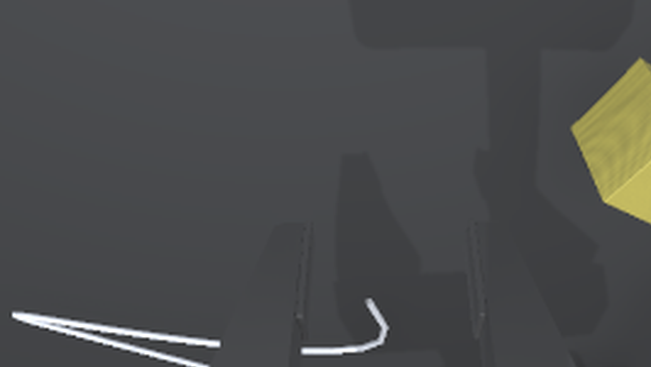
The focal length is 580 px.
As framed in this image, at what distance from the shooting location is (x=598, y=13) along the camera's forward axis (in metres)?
0.146

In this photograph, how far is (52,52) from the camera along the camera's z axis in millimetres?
155

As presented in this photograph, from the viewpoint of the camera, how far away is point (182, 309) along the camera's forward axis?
256 mm

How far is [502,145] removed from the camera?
184 mm

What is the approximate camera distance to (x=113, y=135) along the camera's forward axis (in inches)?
7.05

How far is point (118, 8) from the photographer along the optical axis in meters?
0.146

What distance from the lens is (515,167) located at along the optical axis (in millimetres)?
192
